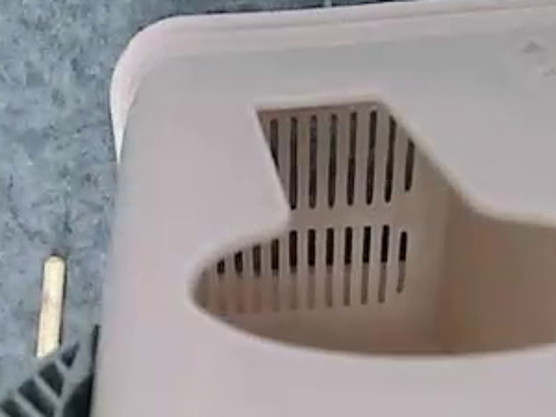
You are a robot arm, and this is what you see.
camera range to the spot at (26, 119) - 23 cm
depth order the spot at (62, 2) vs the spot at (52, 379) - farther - the spot at (62, 2)
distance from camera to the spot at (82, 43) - 23 cm
